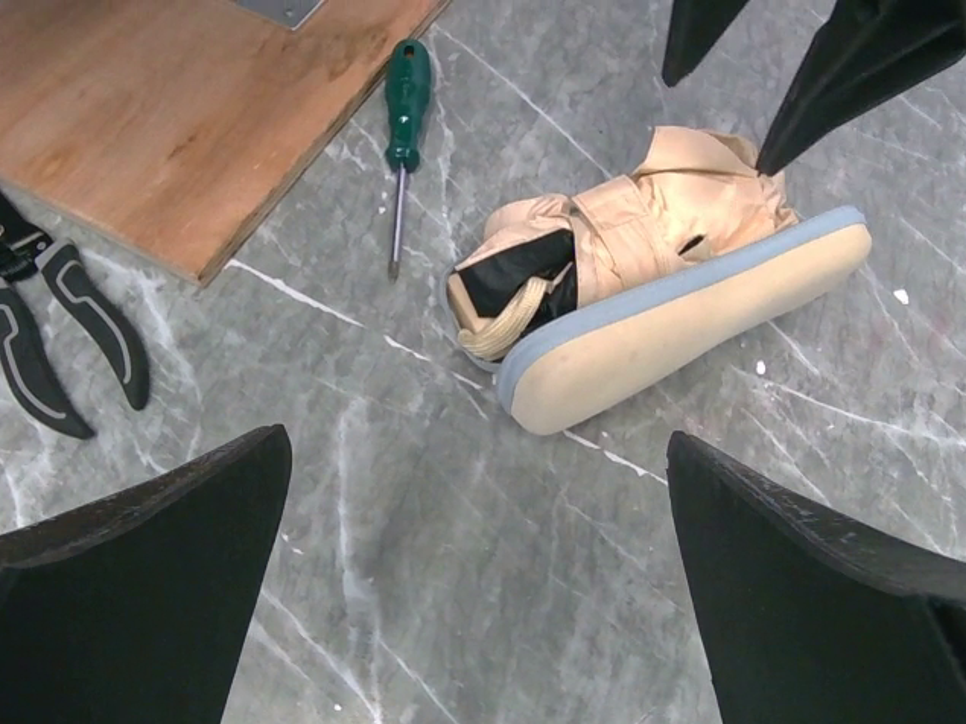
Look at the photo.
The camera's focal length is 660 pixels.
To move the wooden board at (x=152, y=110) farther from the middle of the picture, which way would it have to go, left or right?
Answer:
left
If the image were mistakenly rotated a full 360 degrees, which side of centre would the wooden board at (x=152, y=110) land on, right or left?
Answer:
left
